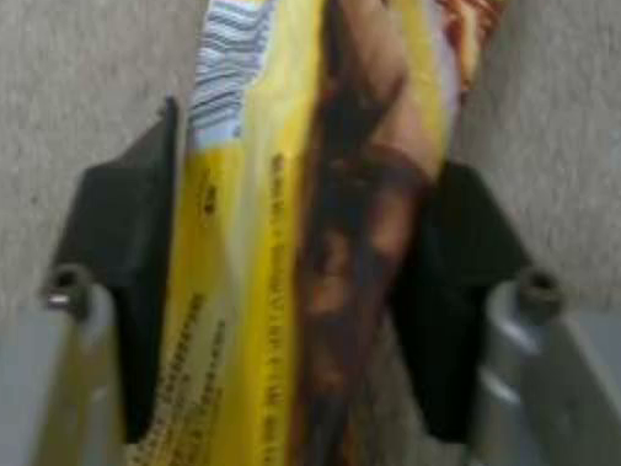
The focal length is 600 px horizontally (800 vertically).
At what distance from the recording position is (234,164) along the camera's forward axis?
116 mm

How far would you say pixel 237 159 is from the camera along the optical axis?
0.379 feet

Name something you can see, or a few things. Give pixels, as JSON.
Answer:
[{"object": "yellow wrapper", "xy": [336, 142]}]

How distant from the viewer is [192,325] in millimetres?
114

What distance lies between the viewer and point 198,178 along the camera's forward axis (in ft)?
0.39
